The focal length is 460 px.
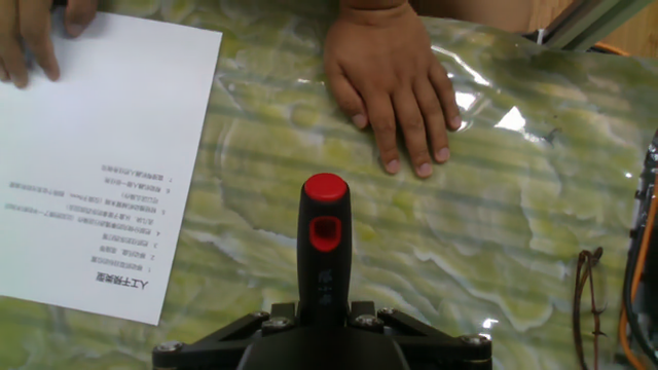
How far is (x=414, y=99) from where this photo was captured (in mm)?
444

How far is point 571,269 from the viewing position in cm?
45.2

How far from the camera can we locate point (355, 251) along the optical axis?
453 mm

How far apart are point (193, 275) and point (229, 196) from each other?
0.272ft

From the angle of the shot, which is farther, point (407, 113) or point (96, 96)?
point (96, 96)

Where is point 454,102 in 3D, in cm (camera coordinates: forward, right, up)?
(46.1, 12.2, 7.8)

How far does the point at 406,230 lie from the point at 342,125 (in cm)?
12.3

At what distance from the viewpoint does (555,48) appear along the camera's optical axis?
441 millimetres

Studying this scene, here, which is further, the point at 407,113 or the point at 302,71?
the point at 302,71

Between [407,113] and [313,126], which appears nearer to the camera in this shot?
[407,113]

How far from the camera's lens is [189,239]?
0.454 m

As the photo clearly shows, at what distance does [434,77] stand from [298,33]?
14.8cm

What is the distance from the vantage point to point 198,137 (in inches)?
18.45

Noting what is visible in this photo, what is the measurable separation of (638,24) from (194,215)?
4.905 ft

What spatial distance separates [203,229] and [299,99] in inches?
6.40

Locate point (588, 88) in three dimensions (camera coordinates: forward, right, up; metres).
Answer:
(0.477, 0.262, 0.094)

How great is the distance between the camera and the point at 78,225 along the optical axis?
17.90 inches

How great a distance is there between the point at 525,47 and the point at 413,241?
0.221 metres

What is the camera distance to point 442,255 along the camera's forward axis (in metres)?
0.453

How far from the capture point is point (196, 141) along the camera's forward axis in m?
0.468

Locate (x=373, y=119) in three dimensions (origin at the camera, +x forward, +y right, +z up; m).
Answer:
(0.444, 0.040, 0.058)
